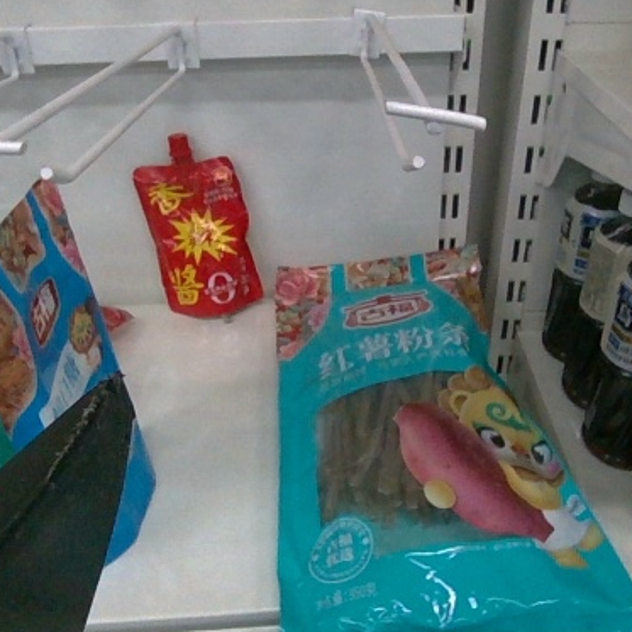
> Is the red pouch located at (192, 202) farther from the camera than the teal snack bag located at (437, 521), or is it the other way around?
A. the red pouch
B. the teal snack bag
A.
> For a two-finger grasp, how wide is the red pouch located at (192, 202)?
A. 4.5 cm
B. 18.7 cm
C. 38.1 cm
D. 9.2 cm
D.
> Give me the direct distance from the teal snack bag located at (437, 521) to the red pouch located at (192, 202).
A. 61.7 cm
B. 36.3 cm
B.
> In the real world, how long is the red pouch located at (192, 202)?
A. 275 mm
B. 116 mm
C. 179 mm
C.
